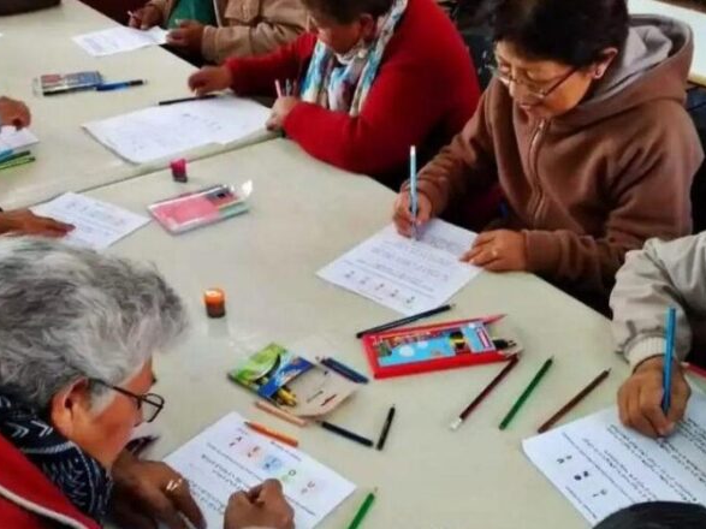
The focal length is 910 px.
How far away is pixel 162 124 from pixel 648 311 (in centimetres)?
130

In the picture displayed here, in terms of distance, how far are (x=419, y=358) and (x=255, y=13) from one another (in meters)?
1.67

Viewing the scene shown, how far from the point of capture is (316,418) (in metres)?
1.27

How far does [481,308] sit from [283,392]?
387 millimetres

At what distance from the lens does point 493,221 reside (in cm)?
206

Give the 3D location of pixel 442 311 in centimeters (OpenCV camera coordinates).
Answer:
(15, 8, 150)

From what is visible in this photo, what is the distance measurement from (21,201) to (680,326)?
1.29 metres

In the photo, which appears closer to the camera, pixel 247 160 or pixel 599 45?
pixel 599 45

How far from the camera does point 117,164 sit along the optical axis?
2.02 meters

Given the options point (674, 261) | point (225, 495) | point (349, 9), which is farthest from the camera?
point (349, 9)

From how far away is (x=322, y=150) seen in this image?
79.9 inches

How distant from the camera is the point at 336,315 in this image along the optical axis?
150 centimetres

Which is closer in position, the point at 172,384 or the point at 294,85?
the point at 172,384

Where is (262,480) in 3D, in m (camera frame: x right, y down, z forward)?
(-0.12, 0.28, 1.17)

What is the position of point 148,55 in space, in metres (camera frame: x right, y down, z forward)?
(-0.59, -0.60, 2.63)

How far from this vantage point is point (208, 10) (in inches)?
118

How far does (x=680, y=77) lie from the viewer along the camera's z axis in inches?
64.8

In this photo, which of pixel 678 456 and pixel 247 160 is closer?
pixel 678 456

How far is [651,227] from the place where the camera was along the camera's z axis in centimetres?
164

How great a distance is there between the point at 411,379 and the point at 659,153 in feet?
2.07

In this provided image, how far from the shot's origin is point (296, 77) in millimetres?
2511

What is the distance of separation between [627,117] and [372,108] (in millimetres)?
601

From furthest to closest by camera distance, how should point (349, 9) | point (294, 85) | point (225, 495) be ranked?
point (294, 85) > point (349, 9) > point (225, 495)
